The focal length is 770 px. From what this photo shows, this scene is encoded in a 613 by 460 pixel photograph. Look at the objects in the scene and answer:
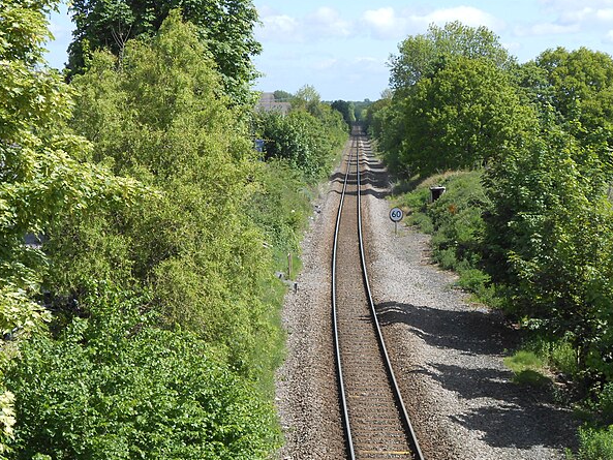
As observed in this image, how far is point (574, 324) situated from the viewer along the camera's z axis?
64.7 ft

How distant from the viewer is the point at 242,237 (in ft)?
55.9

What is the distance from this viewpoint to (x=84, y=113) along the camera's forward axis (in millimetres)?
15577

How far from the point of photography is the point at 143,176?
14.9m

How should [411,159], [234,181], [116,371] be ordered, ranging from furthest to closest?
[411,159]
[234,181]
[116,371]

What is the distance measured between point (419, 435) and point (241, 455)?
551 cm

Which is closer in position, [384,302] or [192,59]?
[192,59]

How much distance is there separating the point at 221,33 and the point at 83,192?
65.7 feet

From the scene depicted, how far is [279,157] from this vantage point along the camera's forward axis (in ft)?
171

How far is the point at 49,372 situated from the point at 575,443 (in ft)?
37.2

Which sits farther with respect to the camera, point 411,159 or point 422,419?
point 411,159

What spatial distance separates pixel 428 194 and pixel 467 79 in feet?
29.6

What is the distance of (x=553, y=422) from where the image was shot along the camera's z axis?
1766 cm

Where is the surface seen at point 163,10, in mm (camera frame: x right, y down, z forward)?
(-5237, -8058, 28838)

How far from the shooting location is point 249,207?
2984 cm

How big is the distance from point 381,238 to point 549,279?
70.5 feet

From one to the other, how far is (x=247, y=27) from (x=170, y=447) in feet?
71.6

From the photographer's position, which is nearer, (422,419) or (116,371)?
(116,371)

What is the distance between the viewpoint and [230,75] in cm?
2929

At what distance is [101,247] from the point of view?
1445cm

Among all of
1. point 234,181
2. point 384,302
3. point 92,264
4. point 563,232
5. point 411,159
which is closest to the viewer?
point 92,264

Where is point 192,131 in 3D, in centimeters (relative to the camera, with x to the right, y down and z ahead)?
(-239, -207, 1647)

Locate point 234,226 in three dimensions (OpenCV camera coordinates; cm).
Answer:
(-156, -6, 1682)
